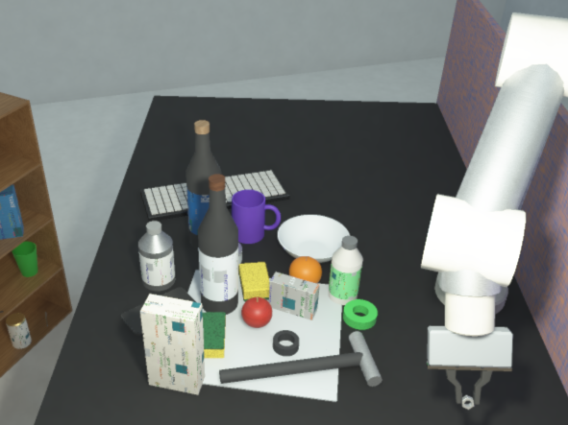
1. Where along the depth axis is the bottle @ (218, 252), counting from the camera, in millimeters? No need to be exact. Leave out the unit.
1191
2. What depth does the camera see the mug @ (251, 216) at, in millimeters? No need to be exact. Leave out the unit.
1439
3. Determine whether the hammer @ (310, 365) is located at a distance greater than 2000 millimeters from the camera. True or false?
false
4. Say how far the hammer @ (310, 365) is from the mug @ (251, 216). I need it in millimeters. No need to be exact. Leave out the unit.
402
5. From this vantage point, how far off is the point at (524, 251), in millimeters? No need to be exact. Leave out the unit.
1386
